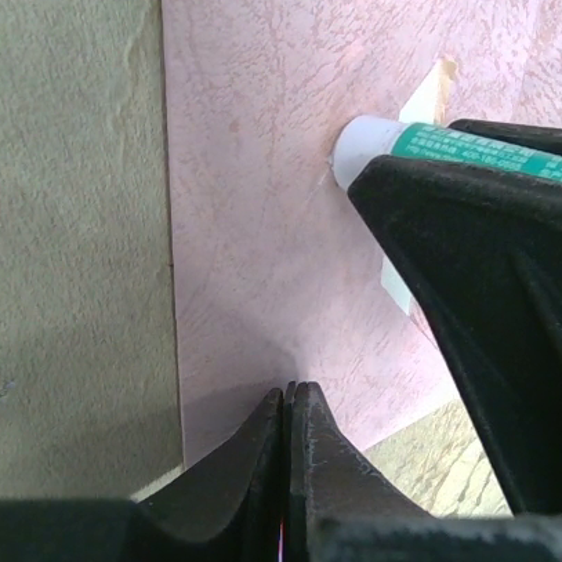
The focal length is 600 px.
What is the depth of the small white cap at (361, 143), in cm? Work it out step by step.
True size ≈ 1.6 cm
Edge pixels: (333, 169), (388, 120)
Apparent size = √((388 − 333)² + (169 − 120)²) = 74 px
Depth = focal length × true size ÷ apparent size = 600 × 1.6 ÷ 74 = 13.0 cm
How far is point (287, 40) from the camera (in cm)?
11.4
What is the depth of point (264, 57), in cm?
11.2
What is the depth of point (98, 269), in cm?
10.6
